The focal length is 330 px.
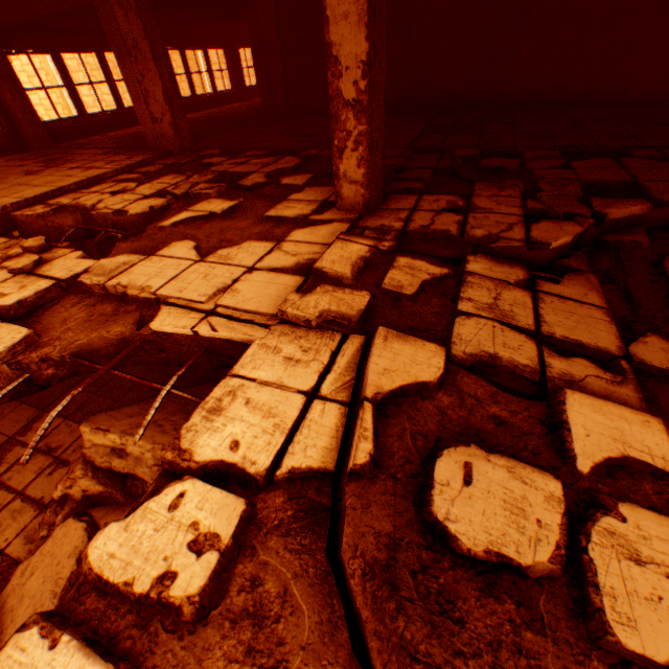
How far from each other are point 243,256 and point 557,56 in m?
9.58

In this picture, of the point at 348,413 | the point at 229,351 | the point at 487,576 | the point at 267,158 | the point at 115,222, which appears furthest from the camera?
the point at 267,158

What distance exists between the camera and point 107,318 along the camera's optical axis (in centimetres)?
265

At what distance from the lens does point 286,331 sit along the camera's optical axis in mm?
2215

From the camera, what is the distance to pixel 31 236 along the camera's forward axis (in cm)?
488

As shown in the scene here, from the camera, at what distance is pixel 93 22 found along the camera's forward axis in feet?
31.1

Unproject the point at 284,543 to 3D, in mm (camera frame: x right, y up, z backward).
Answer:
(-193, -810, -1300)

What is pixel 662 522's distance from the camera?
1323 mm

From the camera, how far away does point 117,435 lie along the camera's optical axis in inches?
133

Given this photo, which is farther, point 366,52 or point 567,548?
point 366,52

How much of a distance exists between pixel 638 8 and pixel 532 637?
443 inches

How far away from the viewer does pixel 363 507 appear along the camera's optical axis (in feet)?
4.32

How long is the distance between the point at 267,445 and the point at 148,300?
5.99 feet

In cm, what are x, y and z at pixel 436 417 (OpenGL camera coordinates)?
(52, -42, -170)

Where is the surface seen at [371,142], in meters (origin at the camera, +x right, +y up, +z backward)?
(0.37, 1.89, -3.29)

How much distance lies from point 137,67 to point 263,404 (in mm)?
7925

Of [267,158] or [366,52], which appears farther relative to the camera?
[267,158]

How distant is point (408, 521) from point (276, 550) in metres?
0.52

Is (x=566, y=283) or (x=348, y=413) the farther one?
(x=566, y=283)

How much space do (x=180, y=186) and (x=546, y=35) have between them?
889cm

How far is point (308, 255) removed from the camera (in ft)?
9.71

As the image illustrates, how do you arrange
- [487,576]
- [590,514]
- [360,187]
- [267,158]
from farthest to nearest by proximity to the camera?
[267,158], [360,187], [590,514], [487,576]

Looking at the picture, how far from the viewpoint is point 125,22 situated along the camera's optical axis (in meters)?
5.96
